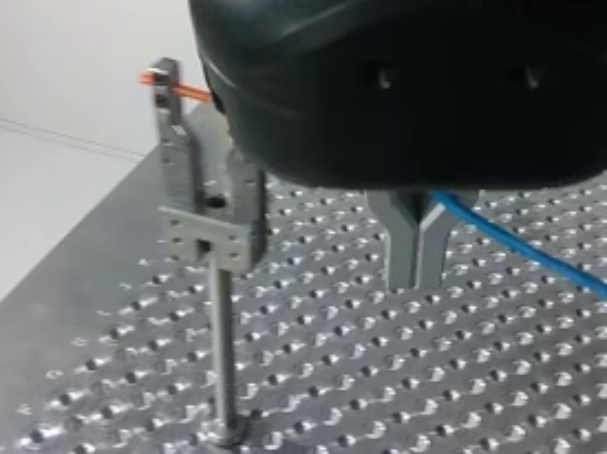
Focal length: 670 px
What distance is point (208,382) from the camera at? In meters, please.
0.314 m
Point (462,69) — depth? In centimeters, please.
7.6 cm
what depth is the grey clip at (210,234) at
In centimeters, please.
21.4 cm
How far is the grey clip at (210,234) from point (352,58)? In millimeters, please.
144 mm
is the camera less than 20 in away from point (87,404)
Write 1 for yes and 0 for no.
1
